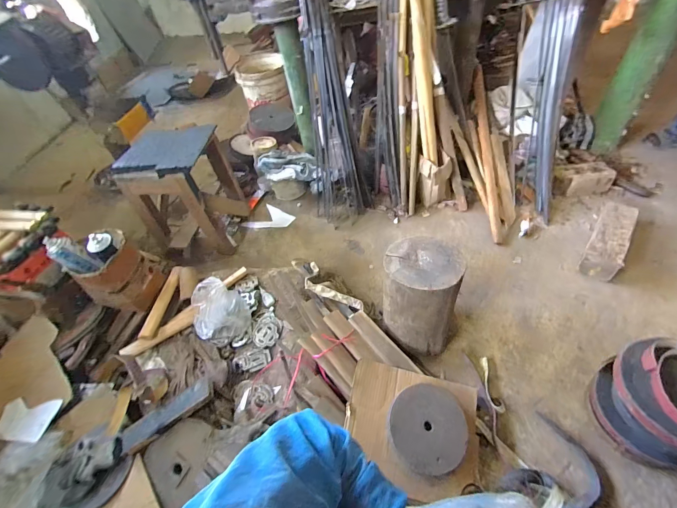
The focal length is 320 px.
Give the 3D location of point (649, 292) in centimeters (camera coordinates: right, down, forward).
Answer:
(101.9, 12.6, 104.8)

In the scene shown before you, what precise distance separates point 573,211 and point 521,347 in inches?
26.37

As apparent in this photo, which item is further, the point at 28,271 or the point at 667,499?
the point at 28,271

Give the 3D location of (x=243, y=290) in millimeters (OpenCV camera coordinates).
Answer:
(-320, 124, 1076)

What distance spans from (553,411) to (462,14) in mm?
1373

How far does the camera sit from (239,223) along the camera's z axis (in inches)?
58.81

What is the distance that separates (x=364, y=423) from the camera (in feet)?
2.583

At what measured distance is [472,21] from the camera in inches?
47.15

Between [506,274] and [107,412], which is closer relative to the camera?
[107,412]

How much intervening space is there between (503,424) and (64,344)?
1215 mm

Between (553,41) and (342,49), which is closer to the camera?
(553,41)

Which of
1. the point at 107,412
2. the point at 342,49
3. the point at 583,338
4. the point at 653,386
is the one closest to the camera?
the point at 653,386

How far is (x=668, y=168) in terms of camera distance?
1.392 m

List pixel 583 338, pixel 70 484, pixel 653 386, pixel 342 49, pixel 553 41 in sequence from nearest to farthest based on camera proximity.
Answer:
1. pixel 653 386
2. pixel 70 484
3. pixel 583 338
4. pixel 553 41
5. pixel 342 49

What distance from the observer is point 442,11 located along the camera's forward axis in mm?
1068

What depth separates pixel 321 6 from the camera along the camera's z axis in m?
1.059

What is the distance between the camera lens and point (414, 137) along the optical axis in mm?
1269

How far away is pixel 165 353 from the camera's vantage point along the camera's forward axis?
3.141 feet

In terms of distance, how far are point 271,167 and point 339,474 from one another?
53.50 inches

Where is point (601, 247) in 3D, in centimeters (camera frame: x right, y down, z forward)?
(86.5, -2.3, 104.9)

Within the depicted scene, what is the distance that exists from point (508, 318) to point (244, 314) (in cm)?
84.8

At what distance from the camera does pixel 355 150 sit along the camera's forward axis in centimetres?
134.3

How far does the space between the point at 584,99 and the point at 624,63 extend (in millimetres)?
177
